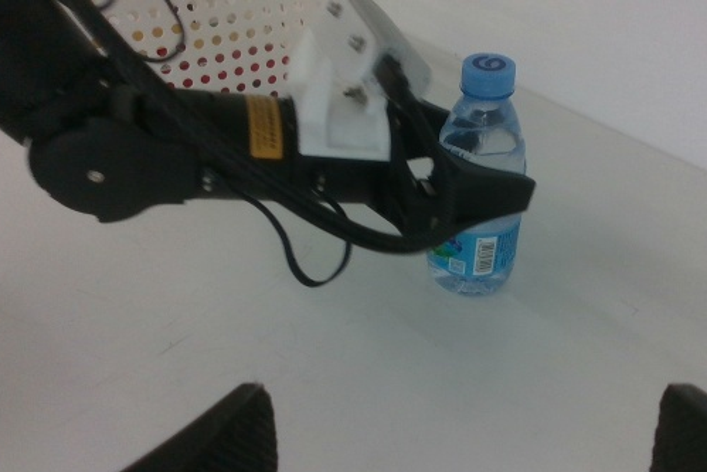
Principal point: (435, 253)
Could you estimate the x, y, z coordinates of the blue label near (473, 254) relative to the camera? I'd like them in centimetres, and the axes are x right, y down, z forward.
(2.5, 0.0, 41.9)
